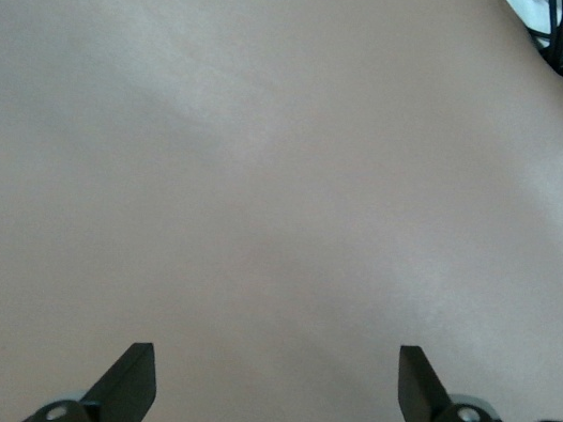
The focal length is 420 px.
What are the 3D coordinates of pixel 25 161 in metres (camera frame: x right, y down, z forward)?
(-0.226, -0.043, 0.377)

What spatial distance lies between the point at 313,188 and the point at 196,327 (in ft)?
0.550

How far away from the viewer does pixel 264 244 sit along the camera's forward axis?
380 mm

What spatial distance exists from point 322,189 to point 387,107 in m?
0.096

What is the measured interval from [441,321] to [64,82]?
40.3 centimetres

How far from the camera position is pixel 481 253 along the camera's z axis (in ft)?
1.260

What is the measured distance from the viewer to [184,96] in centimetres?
37.0

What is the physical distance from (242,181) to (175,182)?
6.0cm

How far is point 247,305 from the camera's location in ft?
1.260

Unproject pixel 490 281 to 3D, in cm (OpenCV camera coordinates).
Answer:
(20.1, 6.8, 38.5)

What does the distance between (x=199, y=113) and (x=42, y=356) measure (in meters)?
0.267

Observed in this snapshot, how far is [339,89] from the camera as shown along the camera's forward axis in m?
0.372

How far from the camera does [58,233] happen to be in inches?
15.02

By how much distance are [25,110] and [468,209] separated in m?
0.410

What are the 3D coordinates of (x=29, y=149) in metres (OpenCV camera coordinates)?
(-0.222, -0.055, 0.376)

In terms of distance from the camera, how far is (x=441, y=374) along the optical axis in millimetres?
386

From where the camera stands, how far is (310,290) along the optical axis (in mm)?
382

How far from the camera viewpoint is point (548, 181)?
39.0 centimetres
